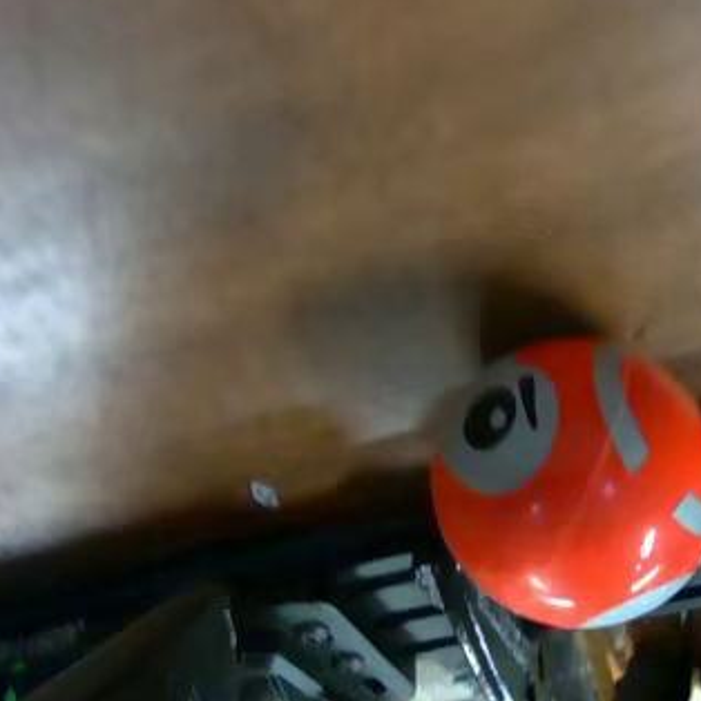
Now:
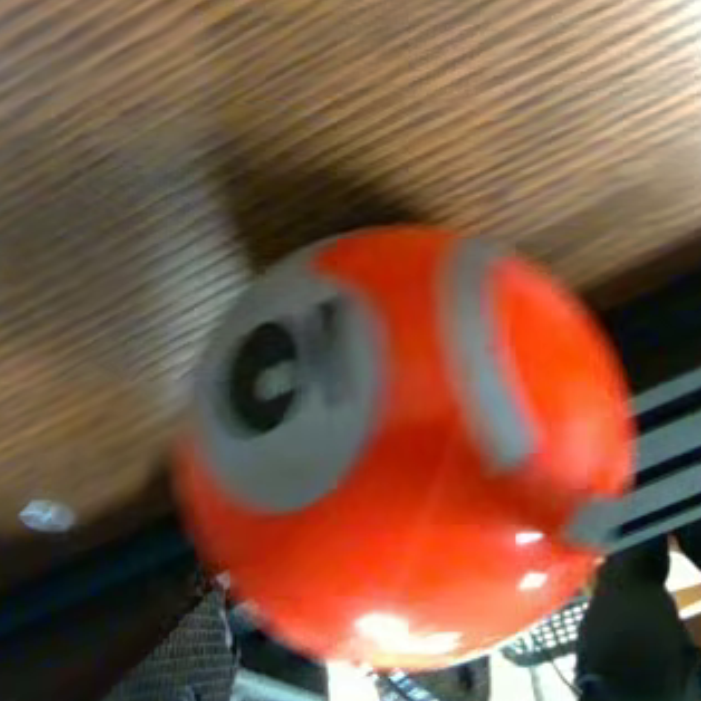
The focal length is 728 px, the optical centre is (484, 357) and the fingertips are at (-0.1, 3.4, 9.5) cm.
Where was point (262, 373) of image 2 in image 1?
[493, 413]
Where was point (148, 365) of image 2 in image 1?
[379, 405]
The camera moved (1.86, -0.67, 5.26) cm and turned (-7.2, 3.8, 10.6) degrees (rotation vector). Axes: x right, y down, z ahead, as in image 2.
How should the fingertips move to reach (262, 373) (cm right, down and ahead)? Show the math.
Match in image 1: (493, 413)
Lens distortion: small
Without the rotation = (493, 413) rotated by (7.2, -3.8, -10.6) degrees = (447, 324)
Parallax in x = 447 - 262 = 185 px
Pixels from centre = 447 - 484 = -37 px
Depth = (focal length * move right - pixels from centre * move ahead) / parallax = (728 * 1.86 - (-37) * 5.26) / 185 = (1354.08 - (-194.62)) / 185 = 1548.7 / 185 = 8.4 cm
Right of the camera = (x - centre x) * depth / focal length = (262 - 484) * 8.4 / 728 = -2.6 cm
Down from the camera = (y - centre y) * depth / focal length = (373 - 357) * 8.4 / 728 = 0.2 cm
Offset = (right, down, depth) - fingertips = (-2.6, 0.2, 8.4) - (-0.1, 3.4, 9.5) = (-2.5, -3.2, -1.1) cm
Would closing now pinch that exact spot? no
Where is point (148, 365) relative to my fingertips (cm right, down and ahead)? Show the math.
Match in image 1: (379, 405)
Lens distortion: small
Without the rotation = (379, 405) rotated by (7.2, -3.8, -10.6) degrees = (332, 337)
Parallax in x = 332 - 148 = 184 px
Pixels from centre = 332 - 484 = -152 px
Depth = (focal length * move right - pixels from centre * move ahead) / parallax = (728 * 1.86 - (-152) * 5.26) / 184 = (1354.08 - (-799.52)) / 184 = 2153.6 / 184 = 11.7 cm
Right of the camera = (x - centre x) * depth / focal length = (148 - 484) * 11.7 / 728 = -5.4 cm
Down from the camera = (y - centre y) * depth / focal length = (365 - 357) * 11.7 / 728 = 0.1 cm
Offset = (right, down, depth) - fingertips = (-5.4, 0.1, 11.7) - (-0.1, 3.4, 9.5) = (-5.3, -3.3, 2.2) cm
Would closing now pinch that exact spot? no
